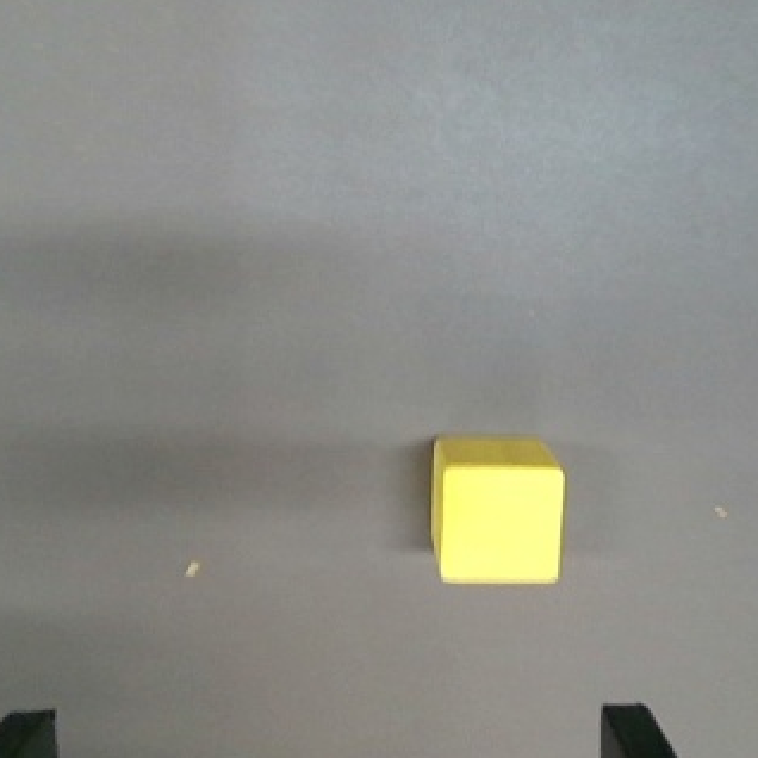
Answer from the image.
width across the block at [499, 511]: 5.5 cm
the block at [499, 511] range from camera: 37.9 cm
